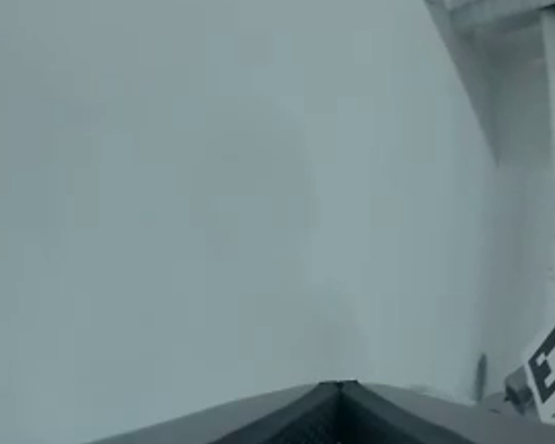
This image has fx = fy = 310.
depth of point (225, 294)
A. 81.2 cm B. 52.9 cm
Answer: B. 52.9 cm
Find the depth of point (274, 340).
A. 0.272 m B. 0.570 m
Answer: B. 0.570 m
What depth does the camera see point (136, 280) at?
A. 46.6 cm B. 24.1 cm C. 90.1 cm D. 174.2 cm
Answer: A. 46.6 cm
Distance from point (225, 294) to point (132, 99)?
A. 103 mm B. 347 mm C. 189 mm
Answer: B. 347 mm
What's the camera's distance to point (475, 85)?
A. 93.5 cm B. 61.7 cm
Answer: A. 93.5 cm
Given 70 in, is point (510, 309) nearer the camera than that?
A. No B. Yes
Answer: B. Yes
